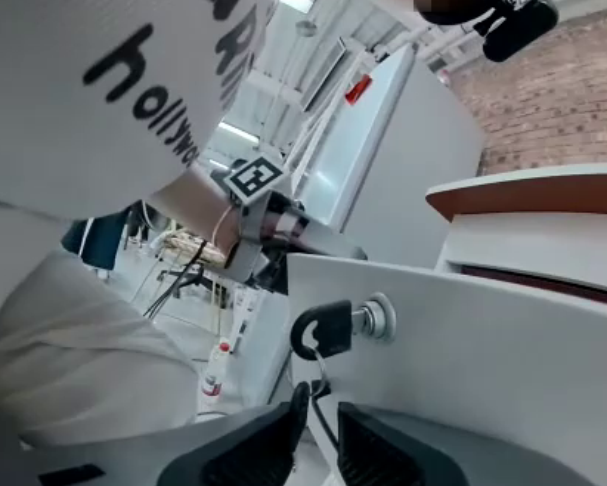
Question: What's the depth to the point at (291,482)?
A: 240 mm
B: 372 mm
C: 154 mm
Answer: B

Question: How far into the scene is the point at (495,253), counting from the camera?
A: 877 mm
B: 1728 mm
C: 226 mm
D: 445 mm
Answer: C

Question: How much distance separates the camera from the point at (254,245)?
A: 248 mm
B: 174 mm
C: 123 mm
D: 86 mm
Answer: A

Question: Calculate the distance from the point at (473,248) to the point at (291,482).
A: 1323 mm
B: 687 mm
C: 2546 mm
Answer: B

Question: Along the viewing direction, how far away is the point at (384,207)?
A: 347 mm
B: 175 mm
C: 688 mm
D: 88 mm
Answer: C

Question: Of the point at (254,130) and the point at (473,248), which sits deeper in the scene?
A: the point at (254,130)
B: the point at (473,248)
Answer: A

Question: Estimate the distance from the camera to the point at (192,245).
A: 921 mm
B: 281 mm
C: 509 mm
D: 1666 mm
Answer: A

